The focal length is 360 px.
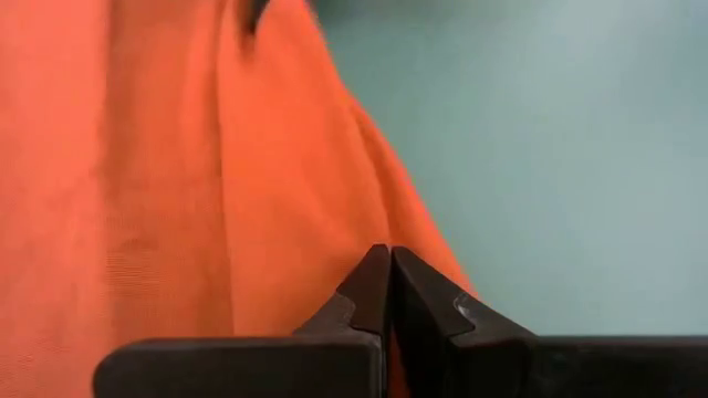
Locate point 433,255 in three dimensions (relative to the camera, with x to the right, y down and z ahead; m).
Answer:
(0.026, 0.018, 0.123)

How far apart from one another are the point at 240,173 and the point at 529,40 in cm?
18.2

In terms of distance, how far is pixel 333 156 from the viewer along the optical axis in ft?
0.46

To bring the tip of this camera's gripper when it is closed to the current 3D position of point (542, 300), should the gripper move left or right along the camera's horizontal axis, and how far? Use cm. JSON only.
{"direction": "right", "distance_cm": 5.8}

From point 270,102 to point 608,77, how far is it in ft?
0.63

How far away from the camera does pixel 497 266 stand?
0.435ft

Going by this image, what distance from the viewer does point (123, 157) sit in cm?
14.6

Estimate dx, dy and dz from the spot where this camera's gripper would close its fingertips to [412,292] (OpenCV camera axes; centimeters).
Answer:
(0.2, 0.1, -3.1)

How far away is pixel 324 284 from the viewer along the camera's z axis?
123mm

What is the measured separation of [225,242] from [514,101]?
0.499 ft

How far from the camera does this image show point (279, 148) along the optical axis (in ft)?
0.47

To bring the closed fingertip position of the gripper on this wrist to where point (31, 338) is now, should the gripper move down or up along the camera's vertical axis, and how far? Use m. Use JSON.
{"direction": "down", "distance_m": 0.027}

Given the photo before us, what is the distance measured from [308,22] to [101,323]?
0.484 feet

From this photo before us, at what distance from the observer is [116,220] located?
137mm

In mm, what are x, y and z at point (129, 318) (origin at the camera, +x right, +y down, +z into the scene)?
(-81, 41, 126)

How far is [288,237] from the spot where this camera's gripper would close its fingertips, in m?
0.04

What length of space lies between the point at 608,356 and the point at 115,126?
0.18 meters

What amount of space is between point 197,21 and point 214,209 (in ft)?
0.31

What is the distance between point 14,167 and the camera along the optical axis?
0.455 ft

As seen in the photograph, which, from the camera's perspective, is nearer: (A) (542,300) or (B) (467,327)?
(B) (467,327)

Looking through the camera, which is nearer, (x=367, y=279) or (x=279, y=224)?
(x=367, y=279)

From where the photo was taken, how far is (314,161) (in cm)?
14.0

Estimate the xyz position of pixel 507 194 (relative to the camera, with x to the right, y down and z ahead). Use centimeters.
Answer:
(6.3, -0.3, 15.0)

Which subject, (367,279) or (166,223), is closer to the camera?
(367,279)

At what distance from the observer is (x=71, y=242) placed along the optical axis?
5.23 inches
